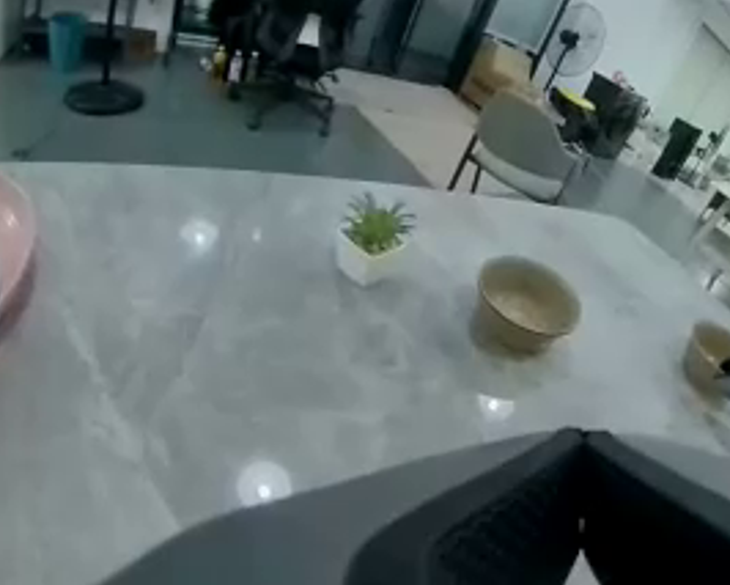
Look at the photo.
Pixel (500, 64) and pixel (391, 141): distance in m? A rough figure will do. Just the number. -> 1.8
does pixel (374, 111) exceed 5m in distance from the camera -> no
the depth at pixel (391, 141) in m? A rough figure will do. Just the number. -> 2.6
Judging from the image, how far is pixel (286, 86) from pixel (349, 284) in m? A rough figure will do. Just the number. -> 2.7
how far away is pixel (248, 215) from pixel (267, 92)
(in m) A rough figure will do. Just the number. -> 2.5
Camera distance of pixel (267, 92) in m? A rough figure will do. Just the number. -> 2.7
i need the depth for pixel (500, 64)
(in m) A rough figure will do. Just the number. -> 3.4
